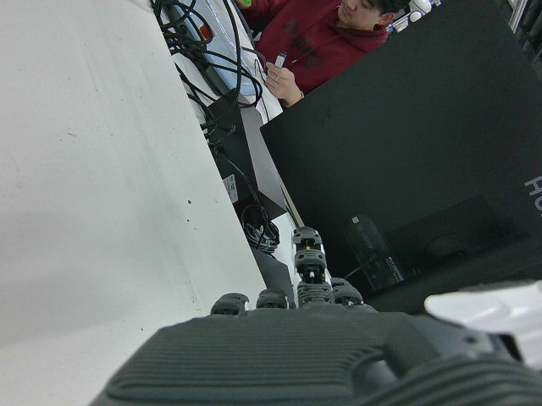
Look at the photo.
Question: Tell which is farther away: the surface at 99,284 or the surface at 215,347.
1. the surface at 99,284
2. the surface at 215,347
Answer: 1.

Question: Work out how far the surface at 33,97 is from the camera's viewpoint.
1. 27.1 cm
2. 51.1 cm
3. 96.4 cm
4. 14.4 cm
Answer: 1.

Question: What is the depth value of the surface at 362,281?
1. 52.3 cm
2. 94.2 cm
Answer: 1.

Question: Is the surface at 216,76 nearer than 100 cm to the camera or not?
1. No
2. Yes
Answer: 2.

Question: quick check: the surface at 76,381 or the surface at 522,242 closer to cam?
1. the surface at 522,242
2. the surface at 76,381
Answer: 2.

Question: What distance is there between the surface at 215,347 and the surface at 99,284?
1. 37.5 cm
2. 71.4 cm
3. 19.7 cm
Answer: 3.

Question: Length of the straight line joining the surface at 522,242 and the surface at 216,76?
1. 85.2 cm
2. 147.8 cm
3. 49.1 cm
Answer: 3.

